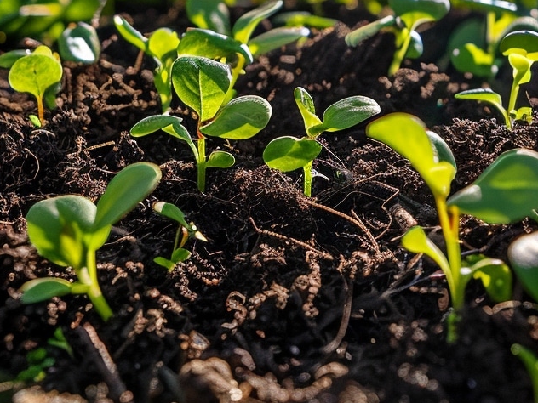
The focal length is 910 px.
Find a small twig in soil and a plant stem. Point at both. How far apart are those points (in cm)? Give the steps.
Small twig in soil: pixel (105, 364), depth ≈ 20.7 cm
Plant stem: pixel (94, 286), depth ≈ 21.2 cm
Offset across the image ≈ 1.7 cm
Depth offset = 21.2 − 20.7 = 0.5 cm
Straight-line distance = √(offset across the image² + depth offset²) = √(1.7² + 0.5²) = 1.8 cm
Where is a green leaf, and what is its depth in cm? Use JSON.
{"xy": [510, 189], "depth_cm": 19.7}
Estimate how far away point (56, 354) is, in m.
0.214
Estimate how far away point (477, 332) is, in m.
0.200
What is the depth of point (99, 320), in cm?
22.1
